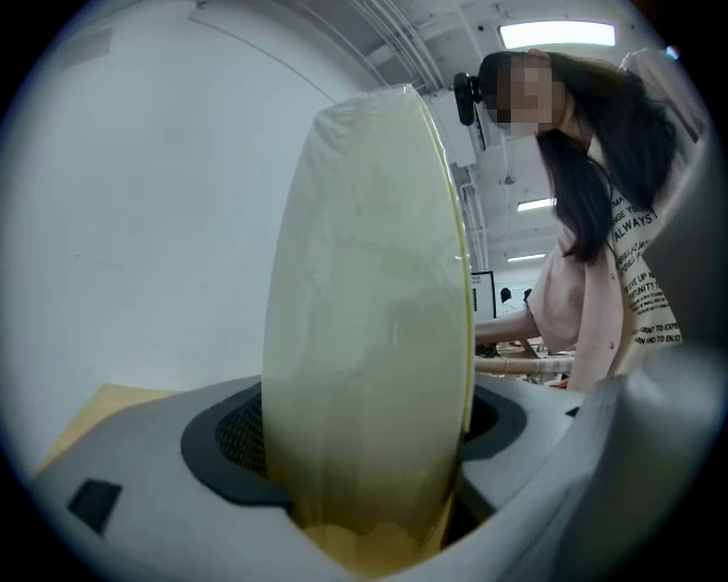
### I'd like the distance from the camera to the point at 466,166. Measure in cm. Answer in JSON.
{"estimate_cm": 175.5}

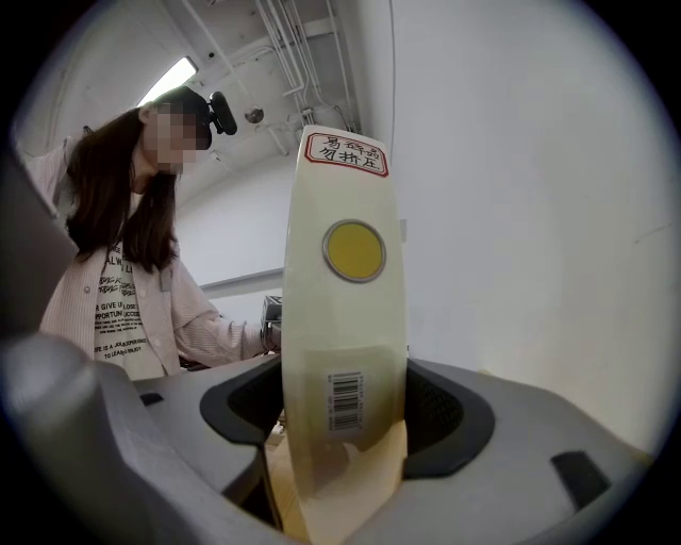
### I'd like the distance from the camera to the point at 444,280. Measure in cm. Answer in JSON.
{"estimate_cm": 69.2}

